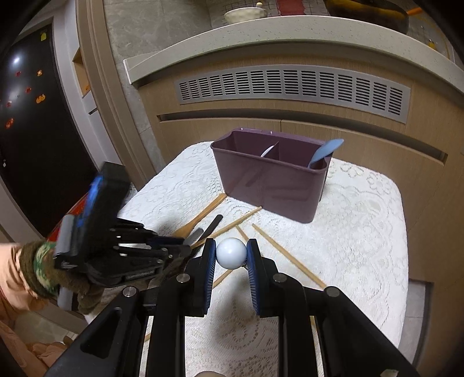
Q: Please tell me the depth of the grey vent at pixel <290, 87> as seen from the camera. Answer in cm. Just the number.
A: 30.6
Q: Please tell me the depth of the small fork at pixel <212, 226> as seen from the camera. Answer in cm. Just the number.
A: 30.0
Q: Please tell me the depth of the purple two-compartment utensil box at pixel <270, 183> as seen from the camera. Answer in cm. Just the number.
A: 25.6
Q: Please tell me the depth of the blue spoon at pixel <326, 150> as seen from the camera. Answer in cm. Just the number.
A: 21.3
Q: Please tell me the depth of the white utensil at pixel <268, 150> as seen from the camera. Answer in cm. Just the number.
A: 27.8
Q: How wide is the purple two-compartment utensil box at pixel <270, 183>, so I know how far to open the claw in cm? Just the number.
A: 13.4
